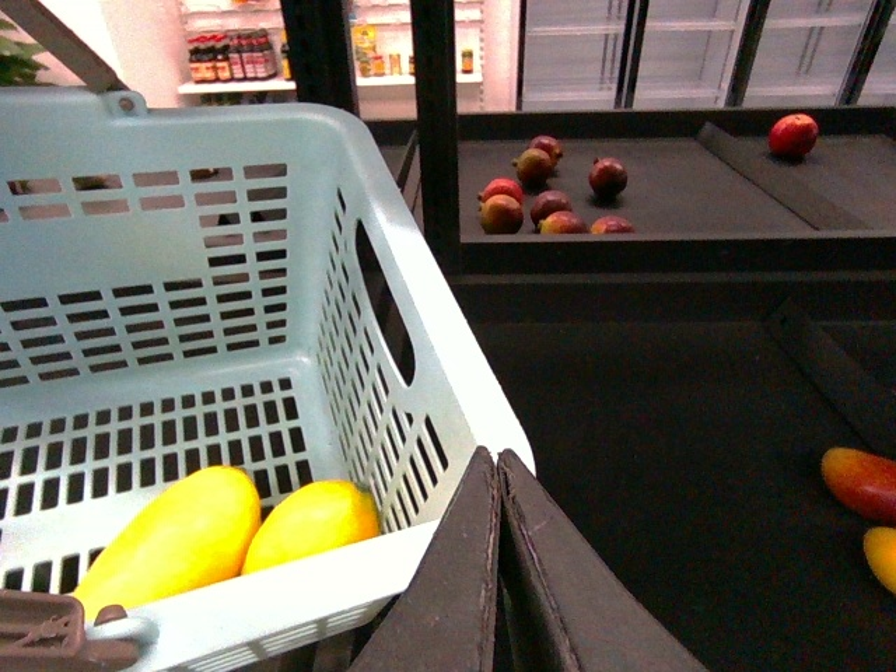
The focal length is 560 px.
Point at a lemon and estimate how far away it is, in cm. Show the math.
Location: (328, 514)
Endpoints: (255, 535), (373, 501)
Size in pixels = √((373 - 255)² + (535 - 501)²) = 123 px
Real size ≈ 6.2 cm
Depth = focal length · real size / size in pixels = 560 · 6.2 / 123 = 28.2 cm
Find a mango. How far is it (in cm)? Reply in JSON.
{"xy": [188, 542], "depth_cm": 27.4}
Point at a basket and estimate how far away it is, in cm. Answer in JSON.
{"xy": [191, 325], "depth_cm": 38.1}
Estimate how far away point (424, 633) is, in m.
0.060
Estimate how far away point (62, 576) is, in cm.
31.4
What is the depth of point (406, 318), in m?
0.237
